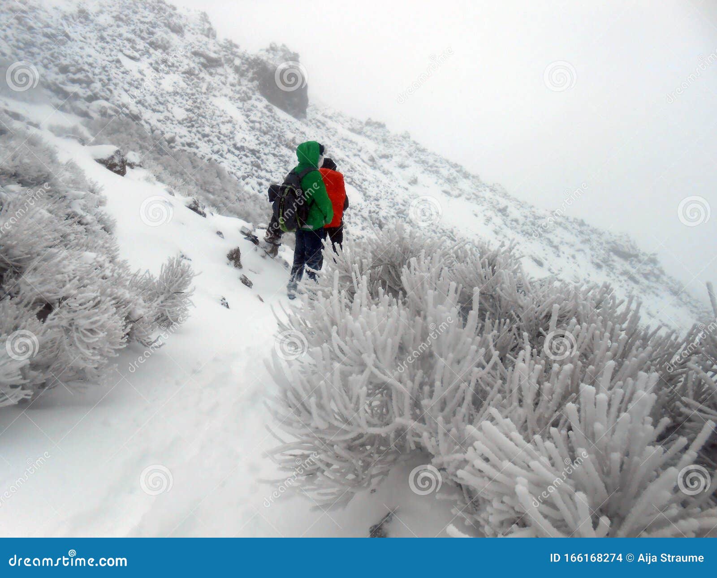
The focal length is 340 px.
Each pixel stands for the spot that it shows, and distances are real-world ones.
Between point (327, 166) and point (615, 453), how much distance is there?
16.4ft

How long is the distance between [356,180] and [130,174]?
17.0 m

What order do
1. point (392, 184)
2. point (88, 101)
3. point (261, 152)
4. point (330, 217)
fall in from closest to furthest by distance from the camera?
point (330, 217)
point (88, 101)
point (261, 152)
point (392, 184)

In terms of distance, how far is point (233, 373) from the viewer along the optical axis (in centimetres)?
295

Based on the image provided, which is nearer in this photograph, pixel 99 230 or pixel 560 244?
pixel 99 230

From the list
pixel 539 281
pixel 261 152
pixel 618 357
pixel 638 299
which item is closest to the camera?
pixel 618 357

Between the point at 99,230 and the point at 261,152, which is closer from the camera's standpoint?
the point at 99,230

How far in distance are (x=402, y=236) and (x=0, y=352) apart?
273cm

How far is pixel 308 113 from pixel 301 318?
107 feet

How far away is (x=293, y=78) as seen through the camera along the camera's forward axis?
2648 cm

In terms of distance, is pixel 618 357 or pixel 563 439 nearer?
pixel 563 439

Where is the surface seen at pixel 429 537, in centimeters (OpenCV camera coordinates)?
(27, 95, 129)

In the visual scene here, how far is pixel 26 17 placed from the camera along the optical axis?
1537 centimetres

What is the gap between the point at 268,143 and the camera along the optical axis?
20688 mm

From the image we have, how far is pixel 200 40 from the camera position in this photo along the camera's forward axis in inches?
990

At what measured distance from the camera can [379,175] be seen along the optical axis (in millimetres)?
26391

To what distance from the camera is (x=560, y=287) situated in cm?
239

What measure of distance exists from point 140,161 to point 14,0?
1531 cm

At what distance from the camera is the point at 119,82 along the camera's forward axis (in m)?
16.1

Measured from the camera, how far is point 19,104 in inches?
414

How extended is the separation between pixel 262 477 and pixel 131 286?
2057 millimetres

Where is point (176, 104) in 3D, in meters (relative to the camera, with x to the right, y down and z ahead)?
(-9.67, -9.84, 17.94)
